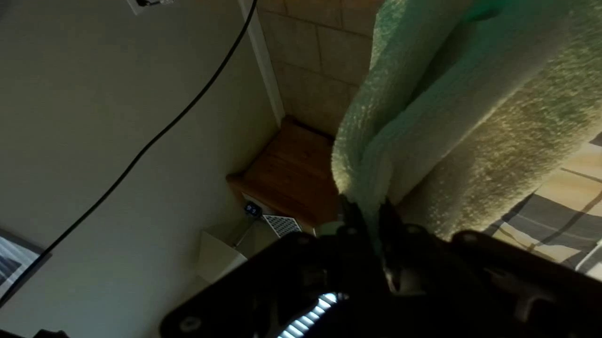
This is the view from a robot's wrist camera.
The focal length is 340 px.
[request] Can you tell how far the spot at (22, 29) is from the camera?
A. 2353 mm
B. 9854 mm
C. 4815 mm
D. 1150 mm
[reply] D
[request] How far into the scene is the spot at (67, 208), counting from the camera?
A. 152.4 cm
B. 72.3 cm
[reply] A
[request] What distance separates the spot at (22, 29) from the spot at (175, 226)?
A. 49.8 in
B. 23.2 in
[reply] A
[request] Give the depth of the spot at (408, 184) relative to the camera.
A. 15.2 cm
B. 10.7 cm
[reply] A
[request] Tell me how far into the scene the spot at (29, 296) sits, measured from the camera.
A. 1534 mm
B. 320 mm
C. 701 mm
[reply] A
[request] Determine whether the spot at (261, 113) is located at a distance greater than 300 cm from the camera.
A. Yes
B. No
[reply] B
